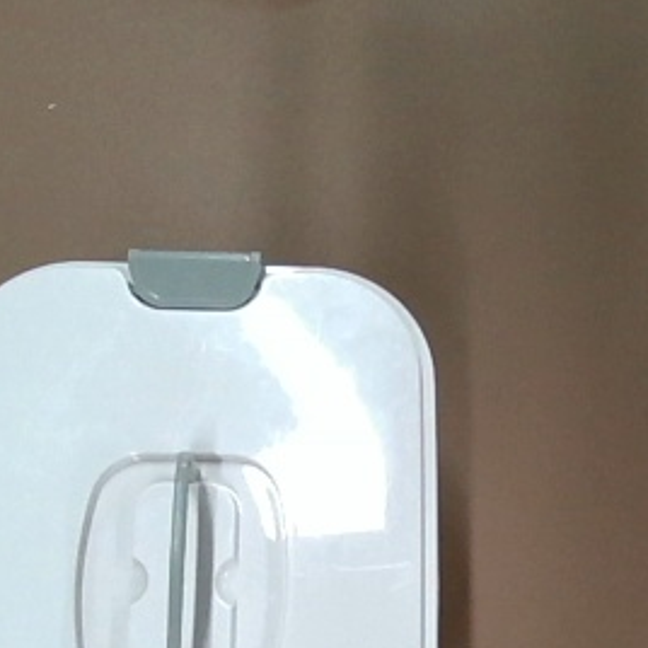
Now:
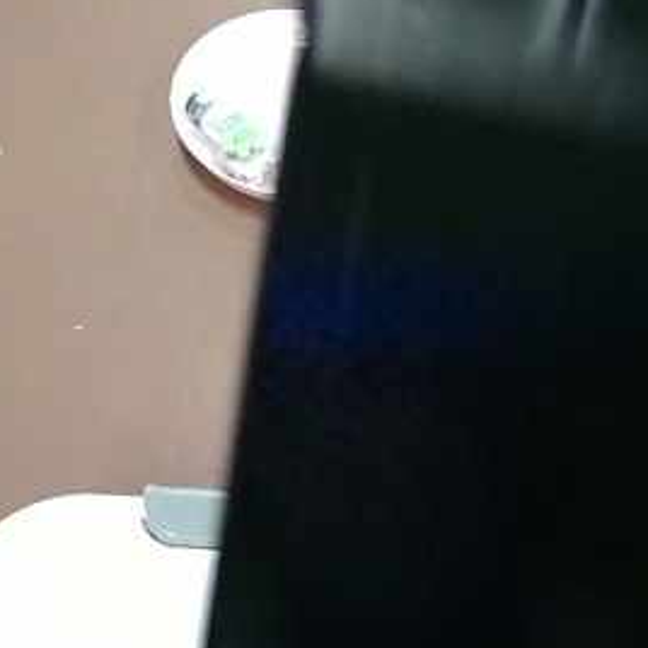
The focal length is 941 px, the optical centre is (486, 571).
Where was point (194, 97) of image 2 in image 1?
out of view
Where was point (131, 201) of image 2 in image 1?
out of view
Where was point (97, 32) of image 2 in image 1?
out of view
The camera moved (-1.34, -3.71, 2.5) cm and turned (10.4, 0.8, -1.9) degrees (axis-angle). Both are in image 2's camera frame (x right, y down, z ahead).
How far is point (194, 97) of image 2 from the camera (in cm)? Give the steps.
Match in image 1: out of view, so can't triangulate
Estimated depth ≈ 71.6 cm
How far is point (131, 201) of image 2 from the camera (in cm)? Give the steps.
Match in image 1: out of view, so can't triangulate
Estimated depth ≈ 69.4 cm
